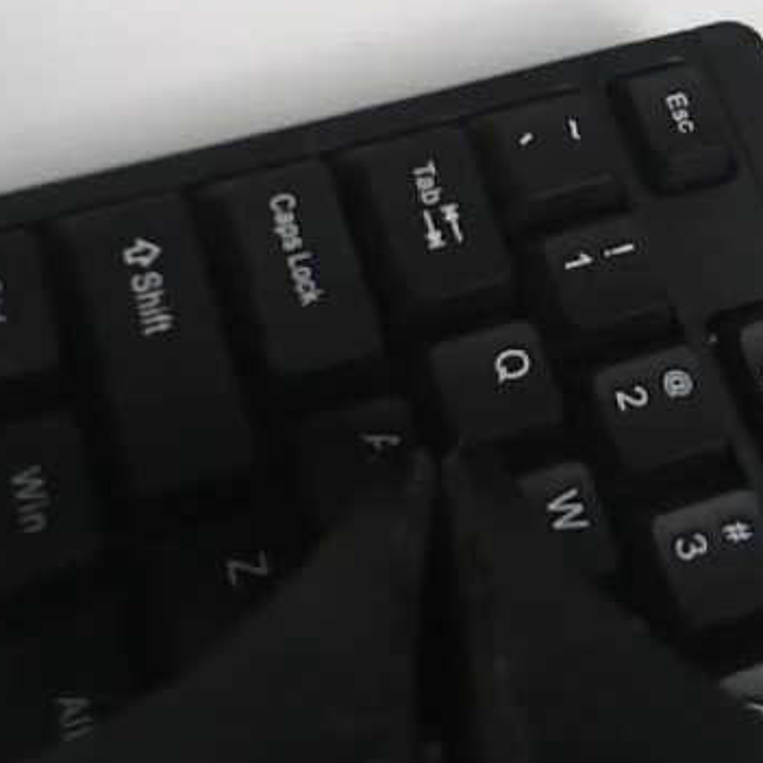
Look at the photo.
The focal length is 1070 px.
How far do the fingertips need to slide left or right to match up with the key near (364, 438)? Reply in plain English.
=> The lateral shift required before the jaws line up with the key near (364, 438) is 0.9 cm left.
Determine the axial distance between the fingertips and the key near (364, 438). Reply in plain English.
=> Counting only the direction the gripper points, the key near (364, 438) is ahead of the jaw tips by 1.4 cm.
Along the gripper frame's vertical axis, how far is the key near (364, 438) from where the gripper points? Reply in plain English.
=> In the wrist camera image, the vertical offset of the key near (364, 438) from the gripper's pointing line is 1.0 cm up.
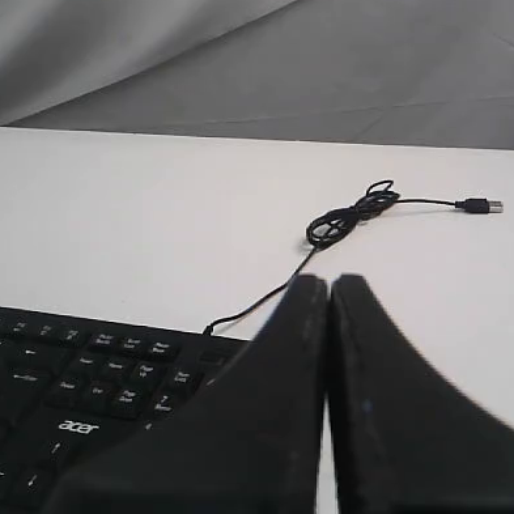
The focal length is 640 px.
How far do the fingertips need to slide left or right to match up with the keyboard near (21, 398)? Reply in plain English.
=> The lateral shift required before the jaws line up with the keyboard near (21, 398) is 15.6 cm left.
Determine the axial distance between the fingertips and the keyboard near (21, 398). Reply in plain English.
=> Counting only the direction the gripper points, the keyboard near (21, 398) is ahead of the jaw tips by 18.0 cm.
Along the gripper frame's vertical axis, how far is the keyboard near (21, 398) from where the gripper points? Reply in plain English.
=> In the wrist camera image, the vertical offset of the keyboard near (21, 398) from the gripper's pointing line is 15.6 cm down.
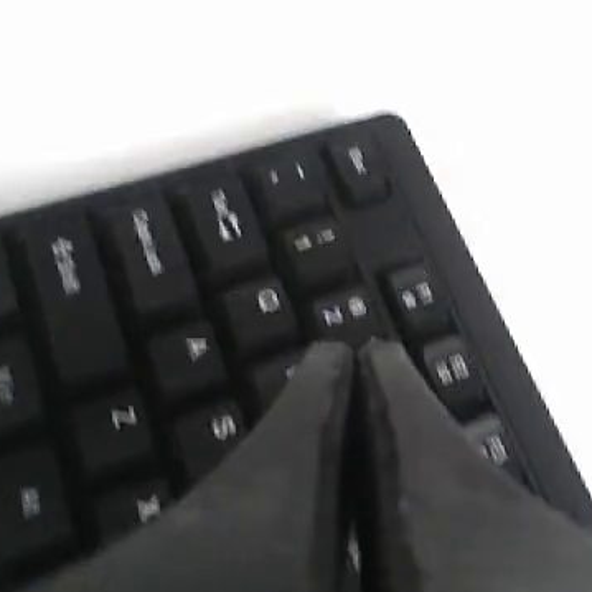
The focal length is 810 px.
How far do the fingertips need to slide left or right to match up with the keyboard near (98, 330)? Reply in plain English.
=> The lateral shift required before the jaws line up with the keyboard near (98, 330) is 5.6 cm left.
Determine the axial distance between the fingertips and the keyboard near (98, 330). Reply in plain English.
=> Counting only the direction the gripper points, the keyboard near (98, 330) is ahead of the jaw tips by 6.1 cm.
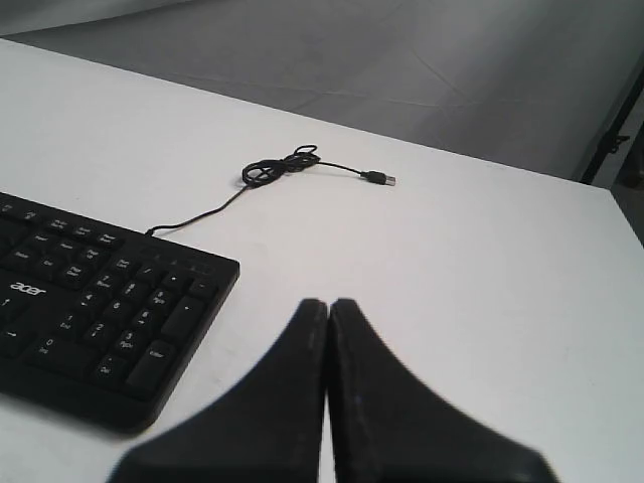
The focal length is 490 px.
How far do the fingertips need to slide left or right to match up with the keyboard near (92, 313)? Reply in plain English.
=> The lateral shift required before the jaws line up with the keyboard near (92, 313) is 13.3 cm left.
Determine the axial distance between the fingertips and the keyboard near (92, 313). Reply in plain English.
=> Counting only the direction the gripper points, the keyboard near (92, 313) is ahead of the jaw tips by 15.4 cm.
